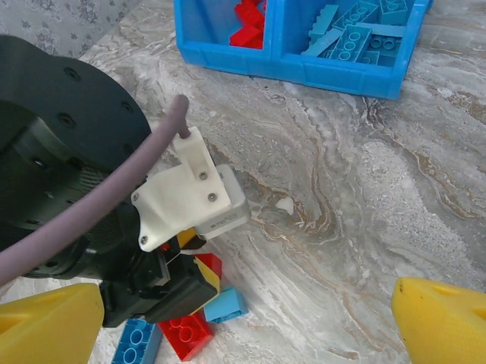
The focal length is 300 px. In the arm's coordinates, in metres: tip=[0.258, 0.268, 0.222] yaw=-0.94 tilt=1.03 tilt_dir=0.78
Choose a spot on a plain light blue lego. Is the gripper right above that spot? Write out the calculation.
Plain light blue lego: pixel (328, 15)
Spot straight below the gripper: (303, 342)
Offset right in the picture ~ 0.086 m
Offset up in the picture ~ 0.396 m
Picture right, in the arm's axes = (cos(yaw), sin(yaw)) = (cos(-0.94), sin(-0.94)) = (0.590, -0.808)
Picture up, in the arm's axes = (-sin(yaw), cos(yaw)) = (0.808, 0.590)
Move = offset right * picture right + offset up * picture up = 0.086 * (0.590, -0.808) + 0.396 * (0.808, 0.590) = (0.371, 0.164) m
Target = tip + move = (0.258, 0.268) + (0.371, 0.164) = (0.629, 0.432) m
Distance to move = sqrt(0.371**2 + 0.164**2) = 0.406 m
Lined up (within 0.02 m)? 0.406 >= 0.02, so no
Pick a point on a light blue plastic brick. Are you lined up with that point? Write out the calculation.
Light blue plastic brick: pixel (140, 337)
Spot straight below the gripper: (303, 342)
Offset right in the picture ~ -0.153 m
Offset up in the picture ~ 0.007 m
Picture right, in the arm's axes = (cos(yaw), sin(yaw)) = (cos(-0.94), sin(-0.94)) = (0.590, -0.808)
Picture up, in the arm's axes = (-sin(yaw), cos(yaw)) = (0.808, 0.590)
Move = offset right * picture right + offset up * picture up = -0.153 * (0.590, -0.808) + 0.007 * (0.808, 0.590) = (-0.085, 0.128) m
Target = tip + move = (0.258, 0.268) + (-0.085, 0.128) = (0.173, 0.396) m
Distance to move = sqrt((-0.085)**2 + 0.128**2) = 0.154 m
Lined up (within 0.02 m)? 0.154 >= 0.02, so no
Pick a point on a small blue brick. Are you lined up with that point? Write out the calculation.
Small blue brick: pixel (378, 29)
Spot straight below the gripper: (303, 342)
Offset right in the picture ~ 0.141 m
Offset up in the picture ~ 0.342 m
Picture right, in the arm's axes = (cos(yaw), sin(yaw)) = (cos(-0.94), sin(-0.94)) = (0.590, -0.808)
Picture up, in the arm's axes = (-sin(yaw), cos(yaw)) = (0.808, 0.590)
Move = offset right * picture right + offset up * picture up = 0.141 * (0.590, -0.808) + 0.342 * (0.808, 0.590) = (0.360, 0.088) m
Target = tip + move = (0.258, 0.268) + (0.360, 0.088) = (0.618, 0.356) m
Distance to move = sqrt(0.360**2 + 0.088**2) = 0.371 m
Lined up (within 0.02 m)? 0.371 >= 0.02, so no
